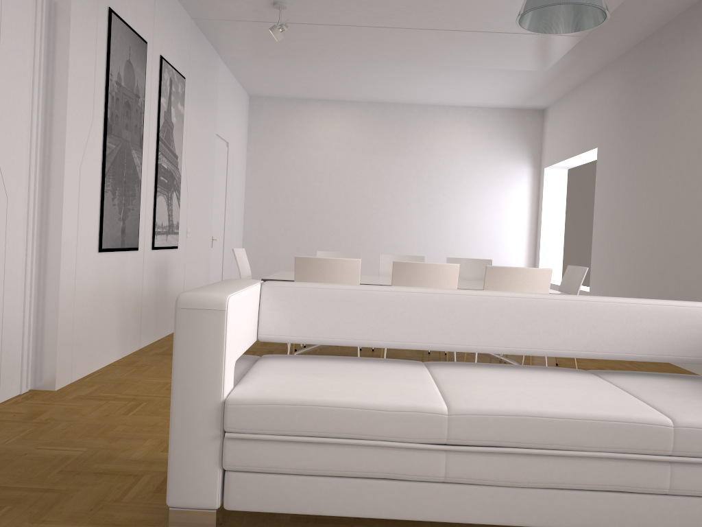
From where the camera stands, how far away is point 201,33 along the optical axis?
686 centimetres

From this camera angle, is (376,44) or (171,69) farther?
(376,44)

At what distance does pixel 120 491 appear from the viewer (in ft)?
8.04

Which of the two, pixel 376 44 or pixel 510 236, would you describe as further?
pixel 510 236

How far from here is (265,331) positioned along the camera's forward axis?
2.65 m

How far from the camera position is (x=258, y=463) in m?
2.04

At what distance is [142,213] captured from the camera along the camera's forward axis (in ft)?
17.4

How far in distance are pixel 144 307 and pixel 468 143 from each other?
6951 millimetres

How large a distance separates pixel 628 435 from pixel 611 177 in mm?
6276

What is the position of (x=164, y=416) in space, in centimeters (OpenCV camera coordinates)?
(-106, 95, 346)

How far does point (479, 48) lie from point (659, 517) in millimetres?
5901

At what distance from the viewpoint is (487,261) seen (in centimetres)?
635

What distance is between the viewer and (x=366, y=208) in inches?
422

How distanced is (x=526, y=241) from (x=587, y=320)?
27.3 ft

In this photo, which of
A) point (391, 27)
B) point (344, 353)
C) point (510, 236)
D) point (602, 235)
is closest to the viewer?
point (344, 353)

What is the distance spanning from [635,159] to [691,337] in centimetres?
490

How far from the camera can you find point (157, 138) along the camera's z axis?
5558 mm

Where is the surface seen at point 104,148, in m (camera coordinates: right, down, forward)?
(-1.80, -0.75, 4.44)

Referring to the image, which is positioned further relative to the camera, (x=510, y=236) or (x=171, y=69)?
(x=510, y=236)

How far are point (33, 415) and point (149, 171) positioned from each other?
262cm

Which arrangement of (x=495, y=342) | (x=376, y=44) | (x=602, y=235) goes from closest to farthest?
1. (x=495, y=342)
2. (x=376, y=44)
3. (x=602, y=235)

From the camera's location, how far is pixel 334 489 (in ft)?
6.72

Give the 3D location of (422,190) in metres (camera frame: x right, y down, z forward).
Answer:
(1.26, -1.06, 10.71)
